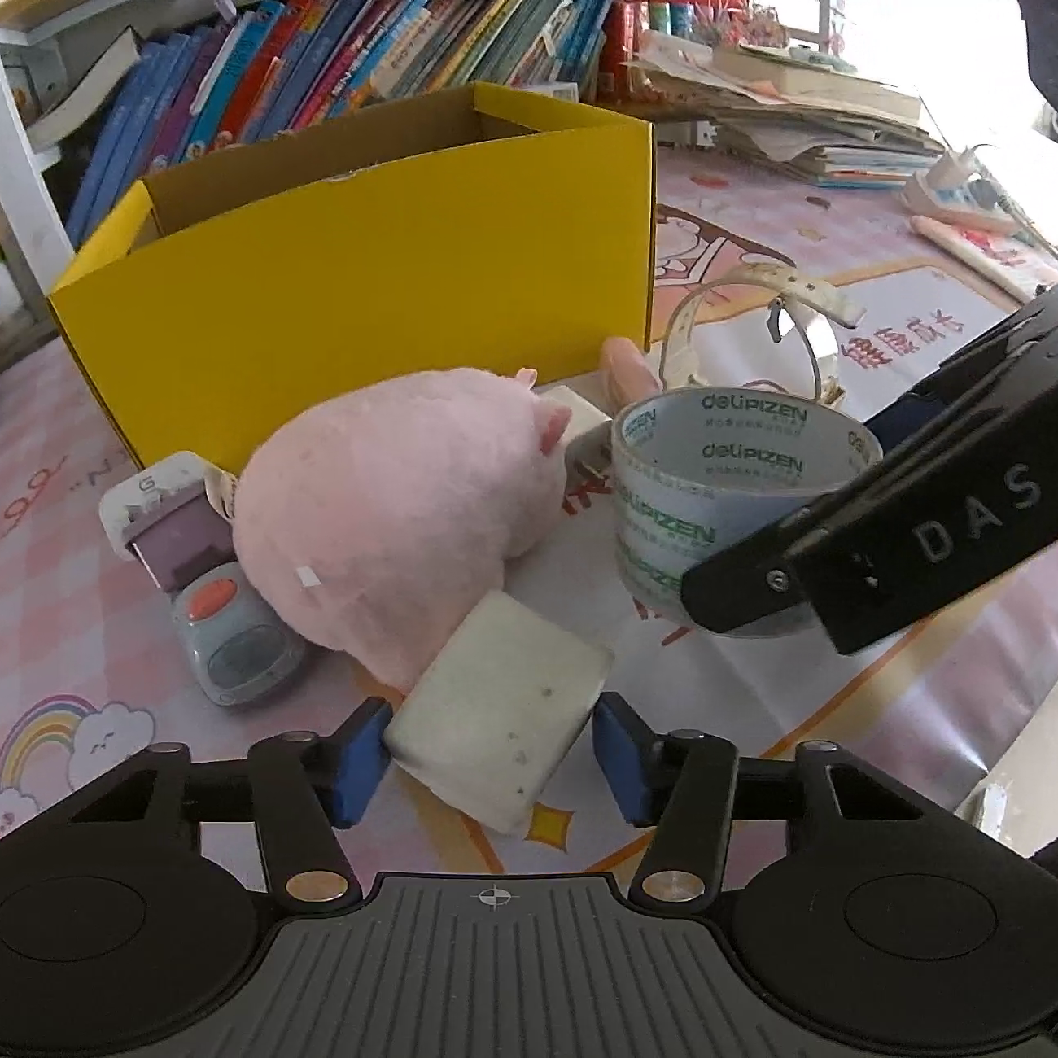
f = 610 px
1. Going from the open yellow box near 365,268 to the white eraser block near 500,719, what are the camera-frame left/right, up/down and forward/back distances? A rough figure will do.
Right by 5 cm; down by 15 cm; back by 6 cm.
2. Is the width of the white eraser block near 500,719 smaller than 2 cm?
No.
3. Which vertical direction in the frame gets the open yellow box near 365,268 over to the pink plush toy?
Down.
